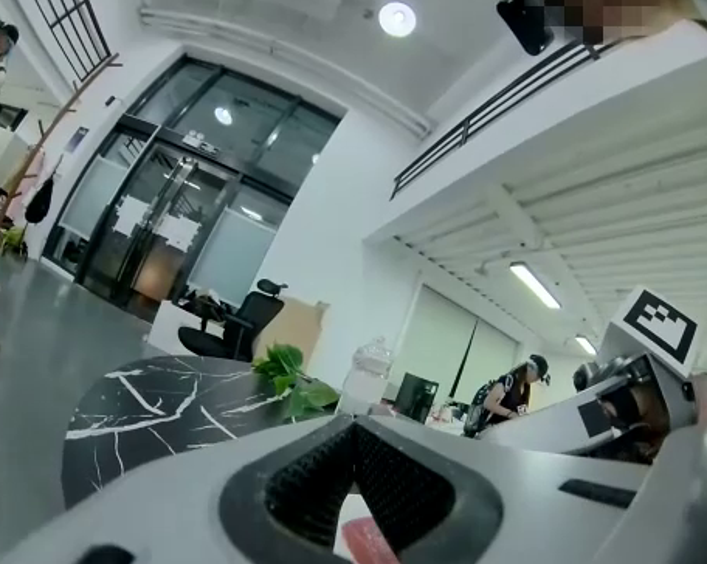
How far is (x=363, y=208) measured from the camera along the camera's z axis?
359.1 centimetres

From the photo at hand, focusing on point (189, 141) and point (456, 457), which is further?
point (189, 141)

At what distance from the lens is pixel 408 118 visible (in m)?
3.73

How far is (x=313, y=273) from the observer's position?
3242 millimetres

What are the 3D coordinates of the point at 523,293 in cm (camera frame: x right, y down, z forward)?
(287.7, 15.4, 347.5)

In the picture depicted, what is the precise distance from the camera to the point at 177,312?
2.18 metres

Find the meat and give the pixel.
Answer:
(369, 550)

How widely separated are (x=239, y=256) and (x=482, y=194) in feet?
10.24

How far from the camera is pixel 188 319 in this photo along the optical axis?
2.20 metres

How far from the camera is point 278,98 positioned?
3.60m

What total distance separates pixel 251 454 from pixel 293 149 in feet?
14.23

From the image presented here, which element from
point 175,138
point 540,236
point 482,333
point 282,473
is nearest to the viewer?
point 282,473

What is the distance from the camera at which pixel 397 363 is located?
373.5cm

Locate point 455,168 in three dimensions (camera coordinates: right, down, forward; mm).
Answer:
(924, -1056, 1963)

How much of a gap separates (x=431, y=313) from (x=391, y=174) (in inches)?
99.66

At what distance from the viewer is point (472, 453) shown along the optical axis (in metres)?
0.06

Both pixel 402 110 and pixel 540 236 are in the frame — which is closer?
pixel 540 236

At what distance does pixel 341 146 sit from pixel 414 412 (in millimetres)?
4392
